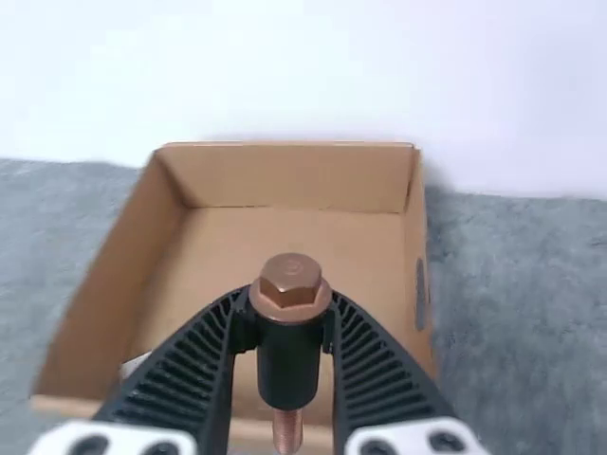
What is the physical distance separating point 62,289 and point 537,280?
35.1 centimetres

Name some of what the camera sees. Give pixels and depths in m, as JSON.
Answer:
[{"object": "black sleeve", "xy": [289, 355], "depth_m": 0.117}, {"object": "white wall", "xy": [285, 57], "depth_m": 0.304}, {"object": "bolt", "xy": [291, 285], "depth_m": 0.109}]

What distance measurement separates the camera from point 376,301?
0.298 metres

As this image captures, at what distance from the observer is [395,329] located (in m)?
0.284

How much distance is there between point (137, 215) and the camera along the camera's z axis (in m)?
0.302

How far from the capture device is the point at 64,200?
39.4cm

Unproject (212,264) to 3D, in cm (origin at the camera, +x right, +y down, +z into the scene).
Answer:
(-7.7, 2.9, 33.0)

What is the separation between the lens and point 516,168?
1.102 feet

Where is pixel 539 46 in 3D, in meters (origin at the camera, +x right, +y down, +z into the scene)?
(0.139, -0.111, 0.264)

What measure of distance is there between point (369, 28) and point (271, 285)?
0.738ft

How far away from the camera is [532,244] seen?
321 mm

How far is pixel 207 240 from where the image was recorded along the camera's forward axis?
1.130ft

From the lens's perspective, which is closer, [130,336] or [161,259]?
[130,336]

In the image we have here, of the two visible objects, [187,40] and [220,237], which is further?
[220,237]

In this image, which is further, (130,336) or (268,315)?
(130,336)

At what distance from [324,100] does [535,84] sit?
0.143 meters

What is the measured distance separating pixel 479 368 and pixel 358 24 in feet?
0.755

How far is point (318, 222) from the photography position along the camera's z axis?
344 mm
